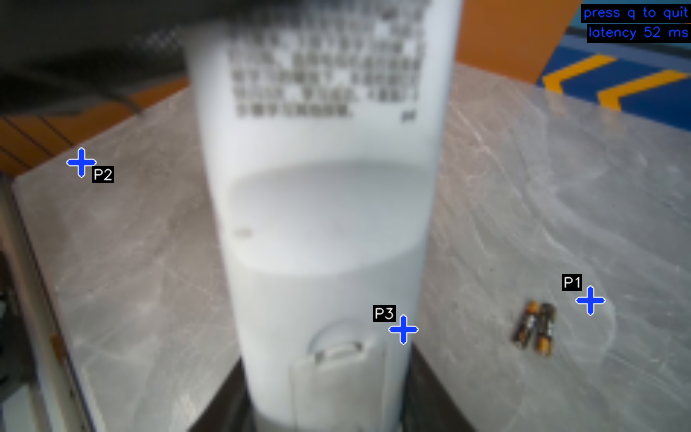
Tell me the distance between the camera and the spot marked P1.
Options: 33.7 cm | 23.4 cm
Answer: 23.4 cm
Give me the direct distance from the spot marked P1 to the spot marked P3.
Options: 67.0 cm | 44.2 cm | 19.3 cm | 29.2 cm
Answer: 29.2 cm
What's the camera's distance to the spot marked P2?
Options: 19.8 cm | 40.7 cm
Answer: 40.7 cm
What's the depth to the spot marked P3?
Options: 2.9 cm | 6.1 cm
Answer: 6.1 cm
